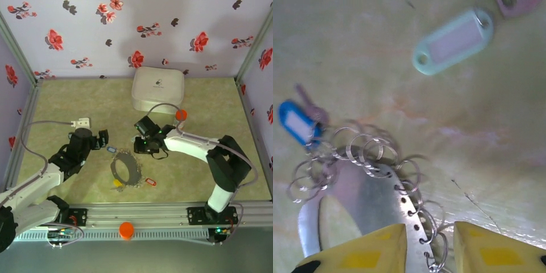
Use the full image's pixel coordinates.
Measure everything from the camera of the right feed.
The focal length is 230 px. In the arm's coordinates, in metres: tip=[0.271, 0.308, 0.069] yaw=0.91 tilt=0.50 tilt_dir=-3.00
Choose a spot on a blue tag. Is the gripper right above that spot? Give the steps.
Blue tag: pixel (296, 122)
Spot straight below the gripper: (462, 193)
Offset right in the picture ≈ -0.128 m
Offset up in the picture ≈ 0.047 m
Picture right, in the arm's axes = (cos(yaw), sin(yaw)) = (cos(0.91), sin(0.91)) = (0.614, 0.790)
Picture up, in the arm's axes = (-sin(yaw), cos(yaw)) = (-0.790, 0.614)
Move = offset right × picture right + offset up × picture up = -0.128 × (0.614, 0.790) + 0.047 × (-0.790, 0.614) = (-0.116, -0.072) m
Target = tip + move = (0.271, 0.308) + (-0.116, -0.072) = (0.155, 0.236) m
Length of the move = √((-0.116)² + (-0.072)²) = 0.137 m
Lined up (within 0.02 m)? 0.137 ≥ 0.02, so no
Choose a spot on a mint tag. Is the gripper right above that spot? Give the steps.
Mint tag: pixel (454, 41)
Spot straight below the gripper: (462, 193)
Offset right in the picture ≈ -0.002 m
Offset up in the picture ≈ 0.089 m
Picture right, in the arm's axes = (cos(yaw), sin(yaw)) = (cos(0.91), sin(0.91)) = (0.614, 0.790)
Picture up, in the arm's axes = (-sin(yaw), cos(yaw)) = (-0.790, 0.614)
Move = offset right × picture right + offset up × picture up = -0.002 × (0.614, 0.790) + 0.089 × (-0.790, 0.614) = (-0.072, 0.053) m
Target = tip + move = (0.271, 0.308) + (-0.072, 0.053) = (0.199, 0.361) m
Length of the move = √((-0.072)² + 0.053²) = 0.089 m
Lined up (within 0.02 m)? 0.089 ≥ 0.02, so no
